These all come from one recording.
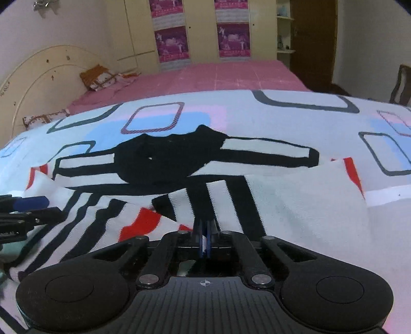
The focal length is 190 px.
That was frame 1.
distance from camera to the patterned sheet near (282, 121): 280 millimeters.
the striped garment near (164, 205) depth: 173 millimeters.
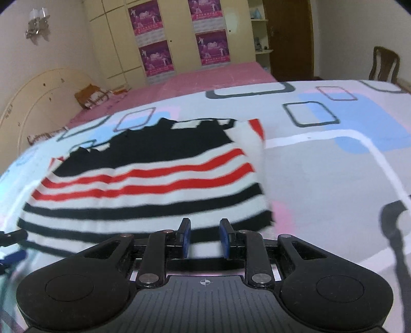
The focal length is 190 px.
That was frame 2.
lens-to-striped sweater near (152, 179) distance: 244 millimeters.
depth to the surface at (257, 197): 190 millimeters.
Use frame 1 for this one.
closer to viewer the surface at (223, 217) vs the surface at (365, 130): The surface at (223, 217).
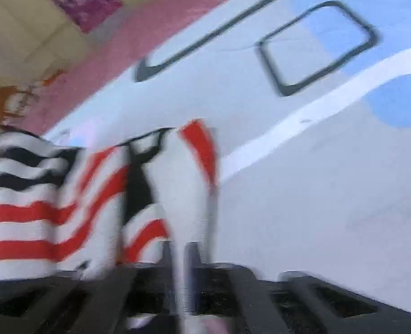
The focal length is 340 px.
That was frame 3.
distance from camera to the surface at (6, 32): 2094 millimeters.
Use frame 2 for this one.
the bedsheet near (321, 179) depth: 216 millimeters.
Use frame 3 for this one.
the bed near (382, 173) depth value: 176 millimeters.
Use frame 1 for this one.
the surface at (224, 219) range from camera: 160 millimeters.
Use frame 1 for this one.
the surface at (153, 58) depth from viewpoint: 1945 millimeters.
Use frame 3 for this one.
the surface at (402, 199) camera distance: 160 millimeters.
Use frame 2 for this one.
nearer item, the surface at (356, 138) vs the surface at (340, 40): The surface at (356, 138).
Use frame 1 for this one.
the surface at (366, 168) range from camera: 191 millimeters.
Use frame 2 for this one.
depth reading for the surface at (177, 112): 442 millimeters.
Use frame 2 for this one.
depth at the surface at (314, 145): 265 millimeters.
